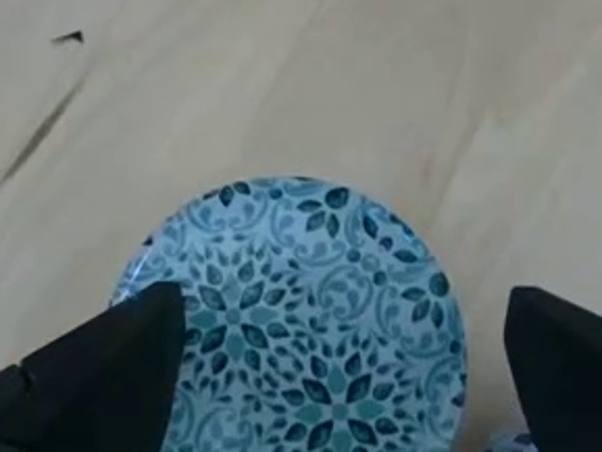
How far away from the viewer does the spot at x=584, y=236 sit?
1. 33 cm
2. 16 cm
2. 16 cm

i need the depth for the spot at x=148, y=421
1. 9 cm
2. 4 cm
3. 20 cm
1. 9 cm

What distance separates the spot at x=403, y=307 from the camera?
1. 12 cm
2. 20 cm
1. 12 cm

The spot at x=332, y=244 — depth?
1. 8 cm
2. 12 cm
2. 12 cm

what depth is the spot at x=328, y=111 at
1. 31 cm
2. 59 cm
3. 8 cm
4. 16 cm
4. 16 cm

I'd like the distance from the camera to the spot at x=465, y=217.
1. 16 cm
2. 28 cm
1. 16 cm

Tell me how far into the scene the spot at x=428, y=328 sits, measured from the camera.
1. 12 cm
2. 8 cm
1. 12 cm

